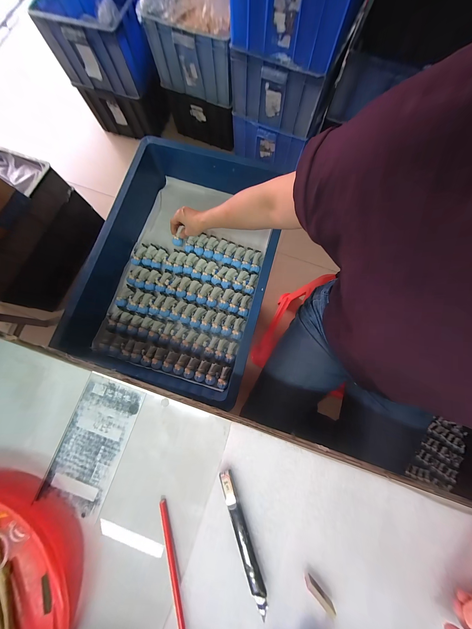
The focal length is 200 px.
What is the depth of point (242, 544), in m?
0.22
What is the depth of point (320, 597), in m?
0.21
